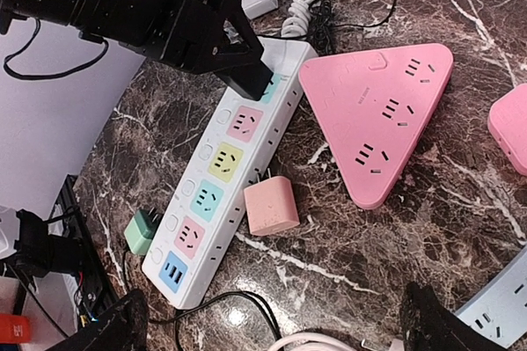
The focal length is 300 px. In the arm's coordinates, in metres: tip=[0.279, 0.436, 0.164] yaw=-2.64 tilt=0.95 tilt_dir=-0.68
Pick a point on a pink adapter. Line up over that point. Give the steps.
Pink adapter: at (374, 98)
Going straight down, the gripper lands at: (365, 287)
Gap right in the image ≈ 0.030 m
Gap up in the image ≈ 0.140 m
Image right, in the arm's axes = (cos(yaw), sin(yaw)) = (cos(-2.64), sin(-2.64)) = (-0.877, -0.481)
Image up, in the arm's axes = (-sin(yaw), cos(yaw)) = (0.481, -0.877)
Move = gap right * image right + gap up * image up = 0.030 * (-0.877, -0.481) + 0.140 * (0.481, -0.877) = (0.041, -0.137) m
Goal = tip + move = (0.279, 0.436) + (0.041, -0.137) = (0.320, 0.299) m
Length of the move = sqrt(0.041^2 + (-0.137)^2) = 0.143 m
Lined up already (within 0.02 m)? 0.143 >= 0.02, so no
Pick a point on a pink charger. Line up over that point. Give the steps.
Pink charger: at (524, 124)
Going straight down, the gripper lands at: (365, 287)
Gap right in the image ≈ 0.147 m
Gap up in the image ≈ 0.100 m
Image right, in the arm's axes = (cos(yaw), sin(yaw)) = (cos(-2.64), sin(-2.64)) = (-0.877, -0.481)
Image up, in the arm's axes = (-sin(yaw), cos(yaw)) = (0.481, -0.877)
Move = gap right * image right + gap up * image up = 0.147 * (-0.877, -0.481) + 0.100 * (0.481, -0.877) = (-0.081, -0.158) m
Goal = tip + move = (0.279, 0.436) + (-0.081, -0.158) = (0.198, 0.278) m
Length of the move = sqrt((-0.081)^2 + (-0.158)^2) = 0.178 m
Lined up already (within 0.02 m)? 0.178 >= 0.02, so no
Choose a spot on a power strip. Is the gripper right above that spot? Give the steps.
Power strip: at (245, 129)
Going straight down, the gripper lands at: (365, 287)
Gap right in the image ≈ -0.096 m
Gap up in the image ≈ 0.148 m
Image right, in the arm's axes = (cos(yaw), sin(yaw)) = (cos(-2.64), sin(-2.64)) = (-0.877, -0.481)
Image up, in the arm's axes = (-sin(yaw), cos(yaw)) = (0.481, -0.877)
Move = gap right * image right + gap up * image up = -0.096 * (-0.877, -0.481) + 0.148 * (0.481, -0.877) = (0.155, -0.084) m
Goal = tip + move = (0.279, 0.436) + (0.155, -0.084) = (0.434, 0.352) m
Length of the move = sqrt(0.155^2 + (-0.084)^2) = 0.176 m
Lined up (within 0.02 m)? 0.176 >= 0.02, so no
